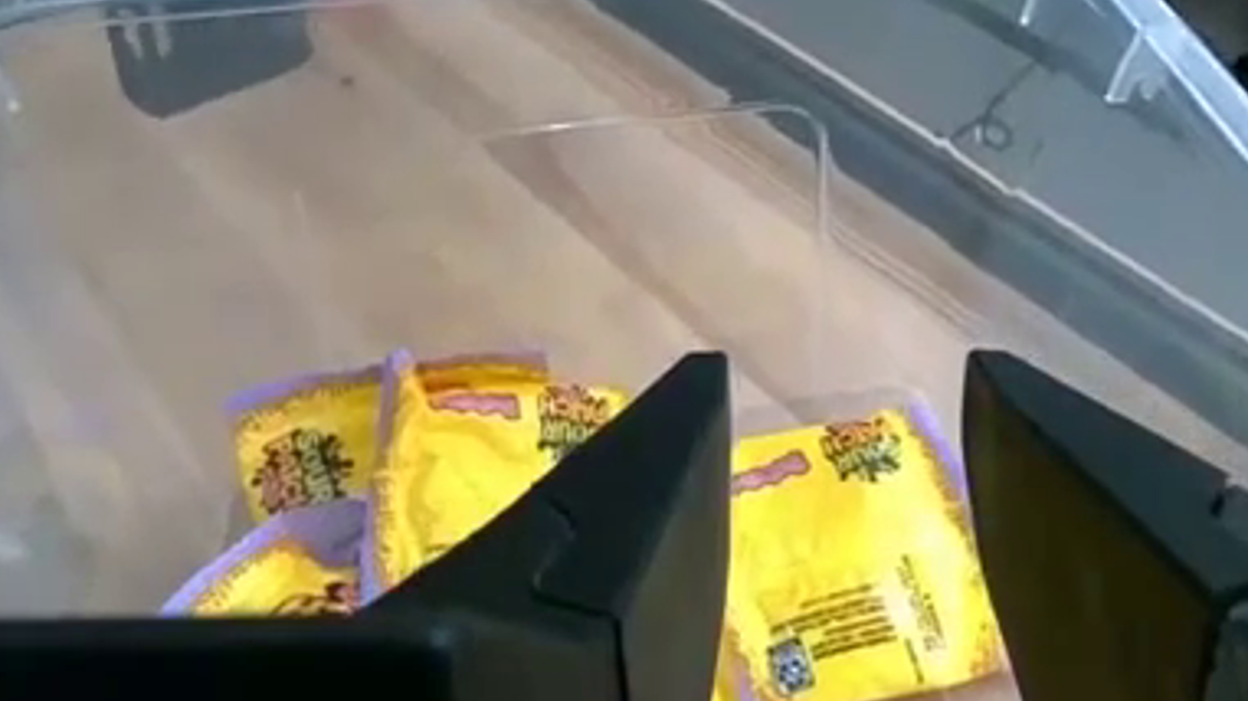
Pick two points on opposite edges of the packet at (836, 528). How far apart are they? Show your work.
Actual span ≈ 7.6 cm
Edges: (812, 427), (876, 697)
Span in the image = sqrt((876 - 812)^2 + (697 - 427)^2) = 277 px
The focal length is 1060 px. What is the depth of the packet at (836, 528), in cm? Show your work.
Distance = focal length * actual span / span in the image = 1060 * 7.6 / 277 = 29.1 cm
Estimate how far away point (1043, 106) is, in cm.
26.4
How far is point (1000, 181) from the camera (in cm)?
30.2
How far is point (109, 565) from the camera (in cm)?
27.3
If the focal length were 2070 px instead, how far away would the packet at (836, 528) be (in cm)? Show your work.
Distance = focal length * actual span / span in the image = 2070 * 7.6 / 277 = 56.8 cm
